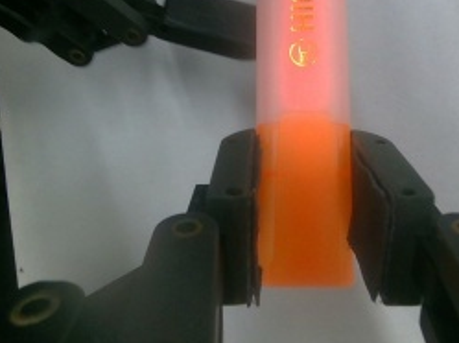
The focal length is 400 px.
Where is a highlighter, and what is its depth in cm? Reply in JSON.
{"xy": [303, 192], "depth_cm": 8.1}
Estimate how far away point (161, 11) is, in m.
0.128
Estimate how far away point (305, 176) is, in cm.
8.2
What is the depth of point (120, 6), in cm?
11.9
